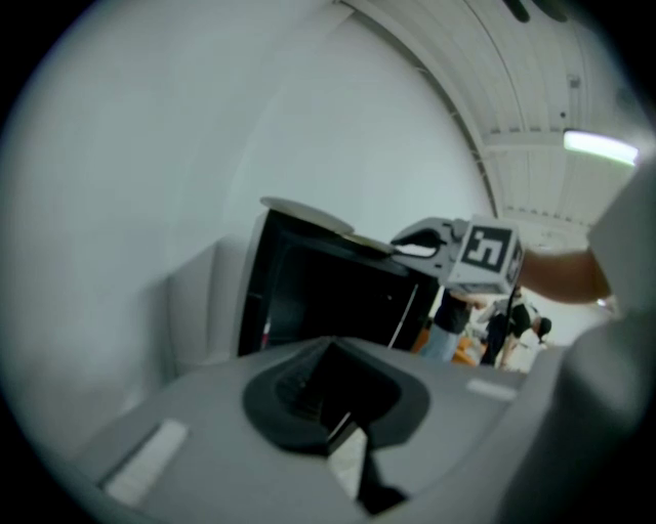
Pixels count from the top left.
Range to the point at <398, 255>? (in cm)
25 centimeters
Say which is nearer to the lens: the point at <375, 164> or the point at <214, 181>.
the point at <214, 181>
What is the depth value of the point at <234, 197>? (in cm)
45 centimeters
How far does the camera sit from the point at <216, 318>? (in cm)
51 centimeters
Find the depth of the point at <244, 129>. (in cm)
39 centimeters
Straight-line distance, the point at <216, 318> to the point at <234, 197>? (in cm)
47 centimeters
Depth to the point at <458, 180>, please. (in cm)
114 centimeters
